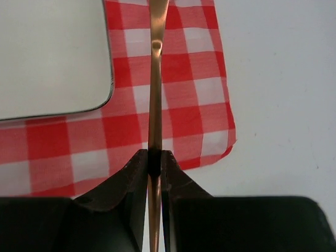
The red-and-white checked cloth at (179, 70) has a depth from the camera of 252 mm.
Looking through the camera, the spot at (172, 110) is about 244 mm away.
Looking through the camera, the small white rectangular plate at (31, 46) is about 199 mm away.
